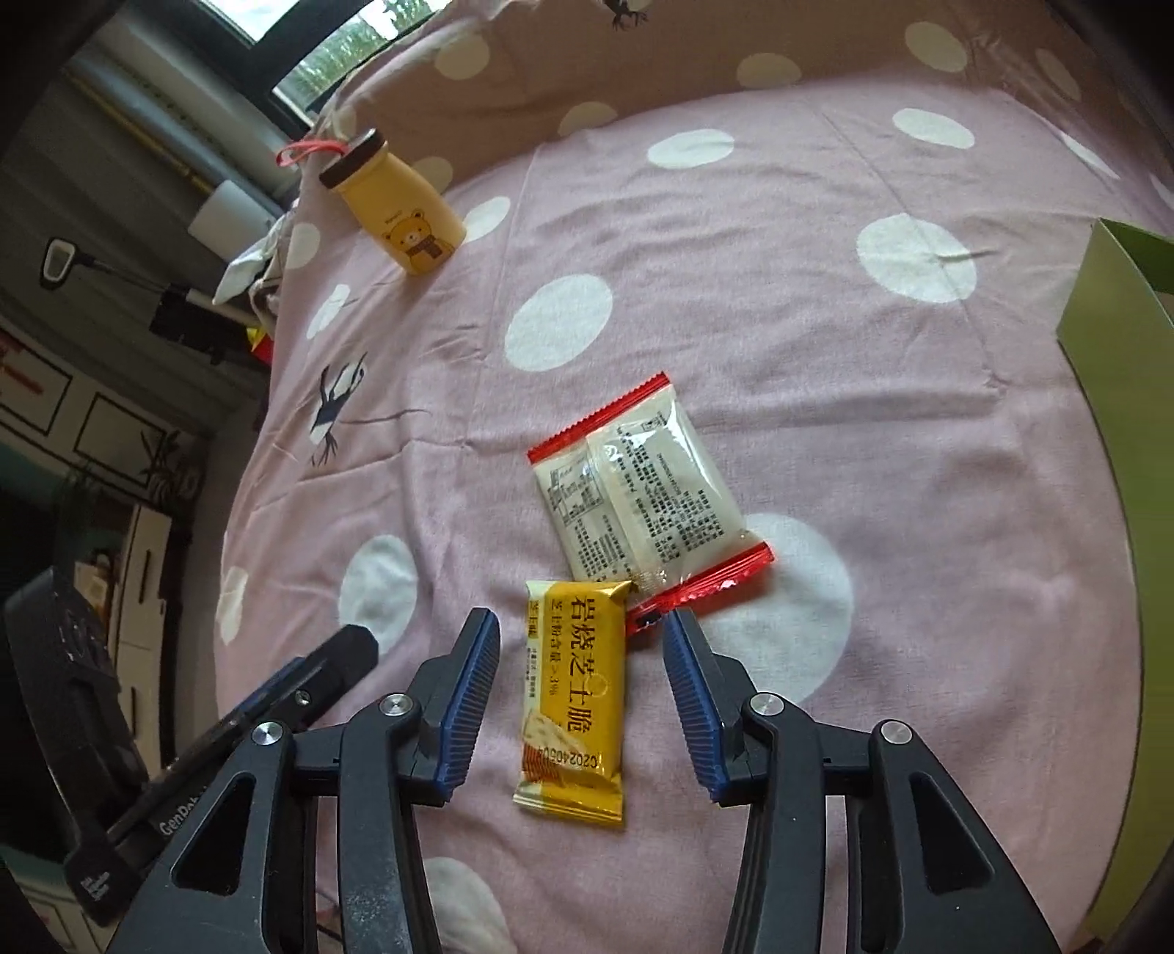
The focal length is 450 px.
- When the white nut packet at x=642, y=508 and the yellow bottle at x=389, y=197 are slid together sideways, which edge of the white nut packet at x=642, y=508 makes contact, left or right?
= left
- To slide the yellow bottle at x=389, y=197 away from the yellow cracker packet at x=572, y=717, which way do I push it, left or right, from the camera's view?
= left
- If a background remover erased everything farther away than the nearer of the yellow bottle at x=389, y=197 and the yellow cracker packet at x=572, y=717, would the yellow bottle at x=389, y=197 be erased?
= yes
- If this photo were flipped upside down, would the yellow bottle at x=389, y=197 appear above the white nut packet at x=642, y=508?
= no
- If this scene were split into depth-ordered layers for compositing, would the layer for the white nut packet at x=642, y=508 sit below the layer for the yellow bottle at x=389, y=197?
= no
